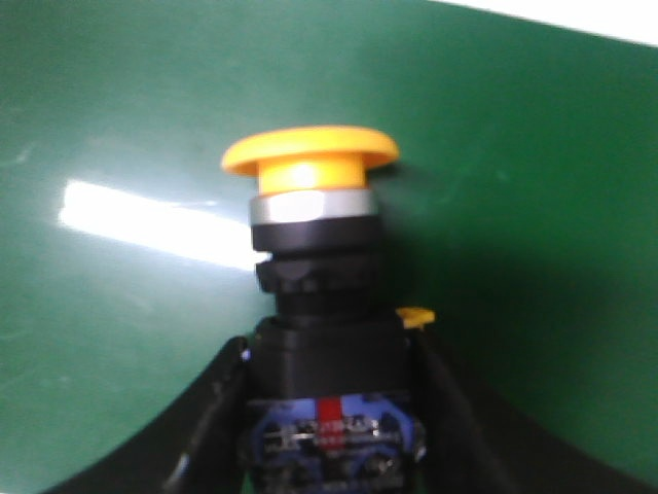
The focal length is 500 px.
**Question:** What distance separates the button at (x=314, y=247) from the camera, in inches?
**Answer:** 3.7 inches

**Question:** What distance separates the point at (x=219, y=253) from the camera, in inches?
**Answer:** 5.0 inches

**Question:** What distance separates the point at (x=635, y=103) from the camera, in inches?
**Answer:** 5.0 inches

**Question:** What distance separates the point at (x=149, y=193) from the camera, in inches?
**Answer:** 5.0 inches

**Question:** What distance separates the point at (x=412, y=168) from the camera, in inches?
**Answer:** 5.0 inches

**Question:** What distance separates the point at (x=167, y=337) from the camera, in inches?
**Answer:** 5.0 inches

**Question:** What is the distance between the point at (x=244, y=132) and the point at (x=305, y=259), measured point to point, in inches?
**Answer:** 1.9 inches

